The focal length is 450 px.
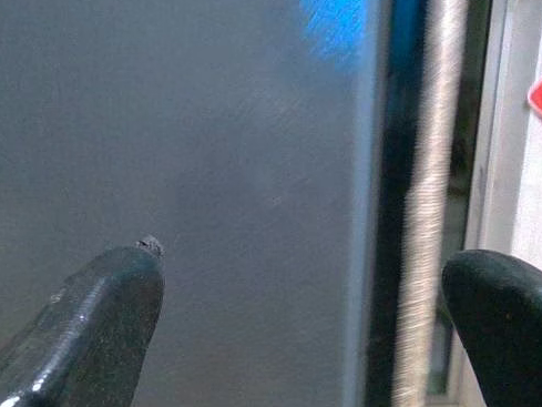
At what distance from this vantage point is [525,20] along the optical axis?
1.041 m

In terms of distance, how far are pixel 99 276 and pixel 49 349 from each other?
16 millimetres

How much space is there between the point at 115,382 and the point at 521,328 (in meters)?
0.067

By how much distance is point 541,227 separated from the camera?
3.558 feet

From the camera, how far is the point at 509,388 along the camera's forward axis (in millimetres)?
76

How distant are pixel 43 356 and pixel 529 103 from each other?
1184mm

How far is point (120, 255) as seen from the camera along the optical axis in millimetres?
85

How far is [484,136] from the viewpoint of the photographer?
1.134 metres

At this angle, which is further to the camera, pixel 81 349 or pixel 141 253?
pixel 141 253

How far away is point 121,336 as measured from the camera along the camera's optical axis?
2.93 inches

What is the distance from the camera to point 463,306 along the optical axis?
93 mm

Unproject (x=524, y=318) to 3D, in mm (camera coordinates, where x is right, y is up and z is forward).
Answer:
(42, -19, 74)

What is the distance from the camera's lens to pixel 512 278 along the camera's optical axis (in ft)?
0.263

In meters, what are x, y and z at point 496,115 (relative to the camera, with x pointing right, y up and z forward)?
(0.542, 0.210, 1.110)

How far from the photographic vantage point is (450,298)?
98mm

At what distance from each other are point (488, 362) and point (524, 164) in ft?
3.675

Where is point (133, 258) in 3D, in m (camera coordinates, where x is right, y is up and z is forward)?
(-0.026, -0.011, 0.086)

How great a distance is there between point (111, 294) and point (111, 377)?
0.013 metres
